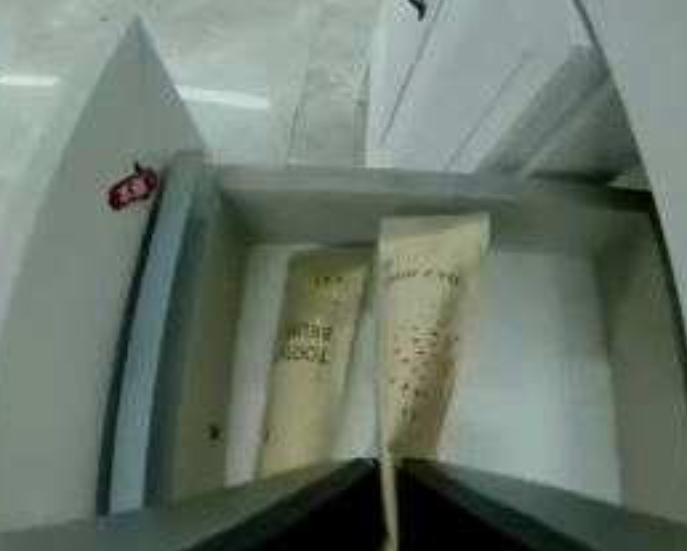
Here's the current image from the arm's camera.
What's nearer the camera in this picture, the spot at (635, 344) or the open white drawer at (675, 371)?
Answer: open white drawer at (675, 371)
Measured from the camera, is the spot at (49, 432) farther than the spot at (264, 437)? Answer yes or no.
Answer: No
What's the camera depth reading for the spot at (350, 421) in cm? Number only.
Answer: 18.1
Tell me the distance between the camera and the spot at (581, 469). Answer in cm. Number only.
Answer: 17.6
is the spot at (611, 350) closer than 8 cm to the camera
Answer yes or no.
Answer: No
